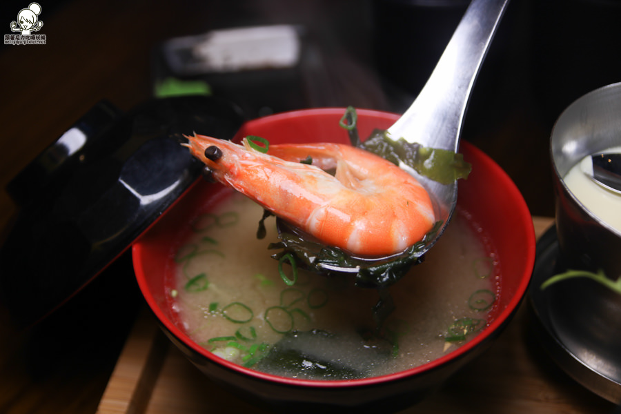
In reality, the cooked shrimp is 2.8 centimetres wide.
